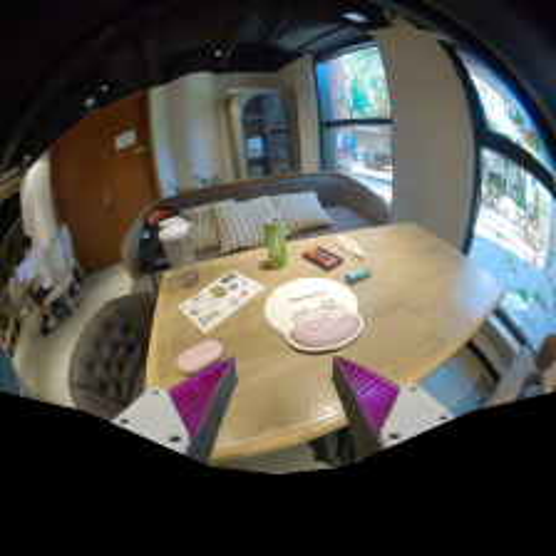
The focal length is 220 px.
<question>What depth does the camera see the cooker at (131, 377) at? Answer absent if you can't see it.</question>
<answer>absent</answer>
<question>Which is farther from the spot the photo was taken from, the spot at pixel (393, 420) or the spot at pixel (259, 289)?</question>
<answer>the spot at pixel (259, 289)</answer>
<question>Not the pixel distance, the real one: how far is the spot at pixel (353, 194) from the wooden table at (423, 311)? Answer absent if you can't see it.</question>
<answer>approx. 54.2in</answer>
